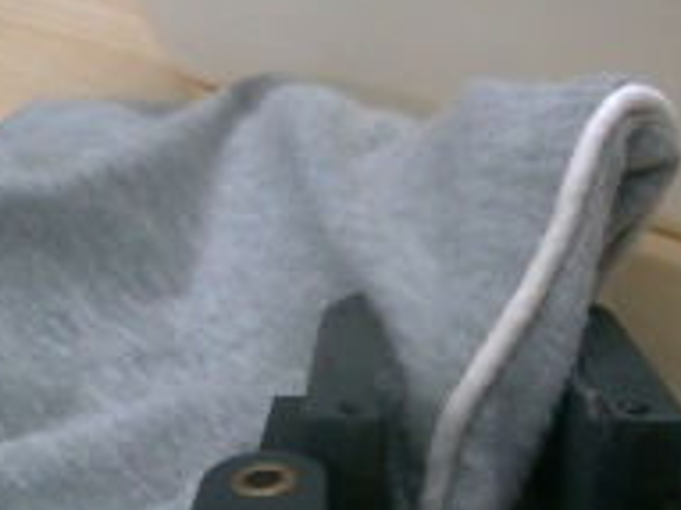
The point at 73,90 — depth in m? Roughly is fine.

0.28 meters

What depth would a depth sensor at the camera report for the point at 133,41 in m? Roughly is fine.

0.29 meters

Judging by depth only, is the point at 51,233 nearer to the viewer than the point at 8,101? True or false?

true

Which one is closer to the lens, the point at 37,490 or the point at 550,279, in this image?

the point at 550,279

From the point at 8,101, how far is the point at 37,490 in m? Roughly is fine.

0.20 meters

What distance separates the point at 639,429 from the camera in m? Roughly is fine.

0.07 meters

